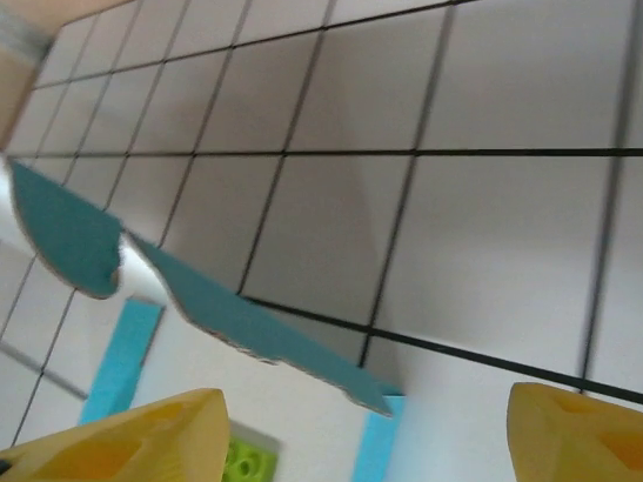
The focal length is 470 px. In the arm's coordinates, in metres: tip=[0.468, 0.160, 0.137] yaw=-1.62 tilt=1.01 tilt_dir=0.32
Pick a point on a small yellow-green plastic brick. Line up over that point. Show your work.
Small yellow-green plastic brick: pixel (249, 463)
Spot straight below the gripper: (511, 433)
Error right in the picture ≈ -0.135 m
Error up in the picture ≈ -0.011 m
Picture right, in the arm's axes = (cos(yaw), sin(yaw)) = (cos(-1.62), sin(-1.62)) = (-0.049, -0.999)
Picture up, in the arm's axes = (-sin(yaw), cos(yaw)) = (0.999, -0.049)
Move = error right * picture right + error up * picture up = -0.135 * (-0.049, -0.999) + (-0.011) * (0.999, -0.049) = (-0.004, 0.135) m
New position = tip + move = (0.468, 0.160) + (-0.004, 0.135) = (0.464, 0.295) m
Distance to move = sqrt((-0.004)^2 + 0.135^2) = 0.135 m
Already lined up (within 0.02 m)? 0.135 >= 0.02, so no
